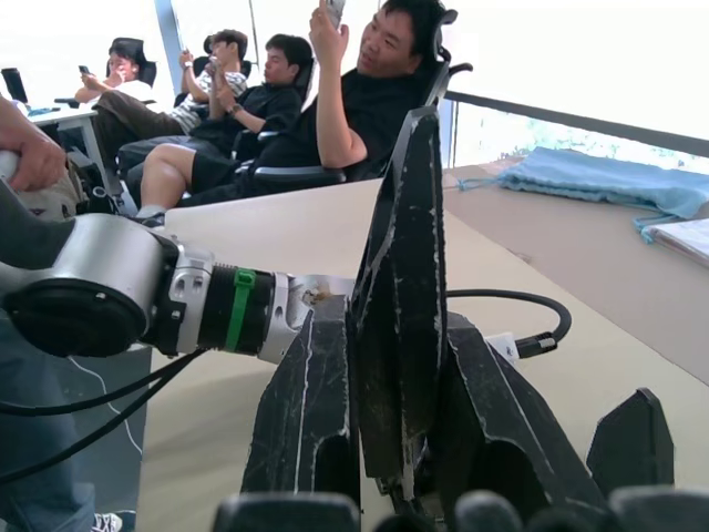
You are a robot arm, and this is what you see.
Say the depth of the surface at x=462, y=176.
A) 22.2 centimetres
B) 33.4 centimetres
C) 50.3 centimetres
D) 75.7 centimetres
D
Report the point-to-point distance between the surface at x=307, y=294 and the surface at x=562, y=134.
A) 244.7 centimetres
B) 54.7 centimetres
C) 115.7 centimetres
C
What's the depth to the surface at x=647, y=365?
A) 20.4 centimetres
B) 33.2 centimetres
B
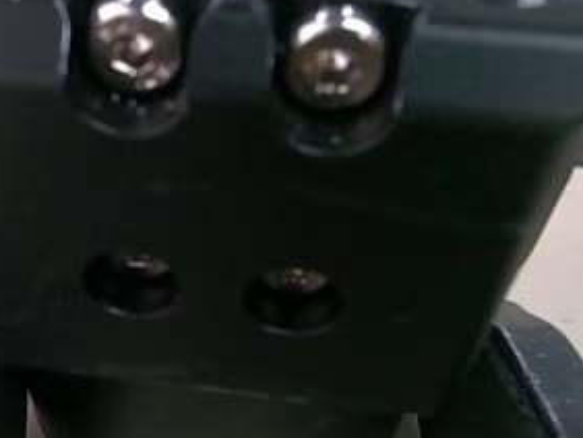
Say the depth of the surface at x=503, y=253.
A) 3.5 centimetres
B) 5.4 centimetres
B
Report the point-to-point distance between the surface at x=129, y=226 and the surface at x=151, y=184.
0.3 centimetres
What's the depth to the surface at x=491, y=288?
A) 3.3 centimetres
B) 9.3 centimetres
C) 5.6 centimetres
C
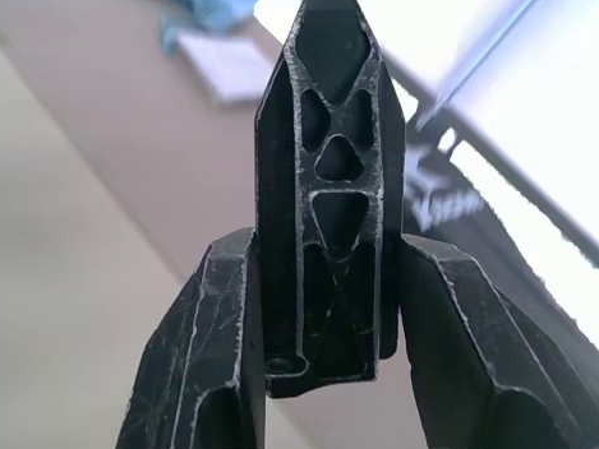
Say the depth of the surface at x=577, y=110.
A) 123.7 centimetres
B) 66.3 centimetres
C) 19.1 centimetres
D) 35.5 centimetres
B
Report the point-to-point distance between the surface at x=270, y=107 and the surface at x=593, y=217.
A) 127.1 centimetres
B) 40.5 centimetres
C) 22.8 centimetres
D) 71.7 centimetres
D
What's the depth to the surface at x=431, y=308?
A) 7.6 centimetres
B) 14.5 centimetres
A
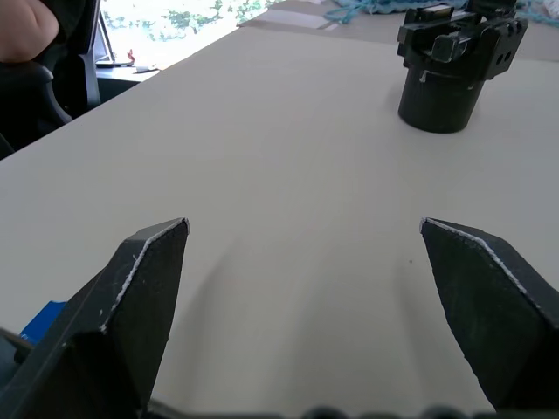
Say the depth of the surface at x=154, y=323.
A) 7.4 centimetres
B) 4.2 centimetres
A
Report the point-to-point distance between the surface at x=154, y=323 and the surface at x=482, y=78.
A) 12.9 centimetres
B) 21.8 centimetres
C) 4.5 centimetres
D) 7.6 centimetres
B
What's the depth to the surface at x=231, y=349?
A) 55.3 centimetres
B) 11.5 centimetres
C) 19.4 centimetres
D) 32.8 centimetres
B
